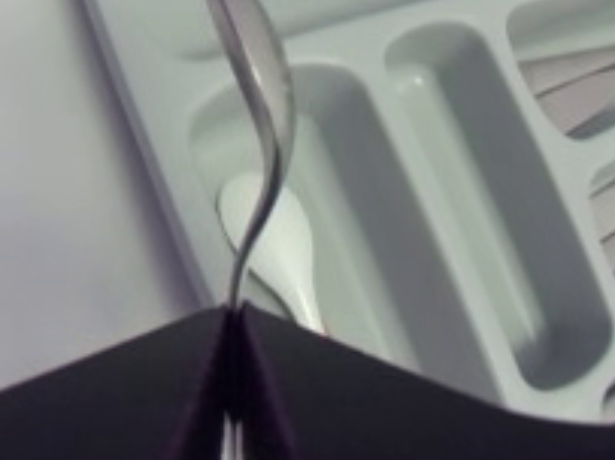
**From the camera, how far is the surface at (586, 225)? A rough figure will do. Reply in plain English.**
The surface at (586, 225) lies at roughly 22 cm from the camera.

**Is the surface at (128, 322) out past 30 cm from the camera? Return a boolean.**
False

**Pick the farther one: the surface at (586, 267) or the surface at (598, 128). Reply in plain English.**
Out of the surface at (586, 267) and the surface at (598, 128), the one further from the camera is the surface at (598, 128).

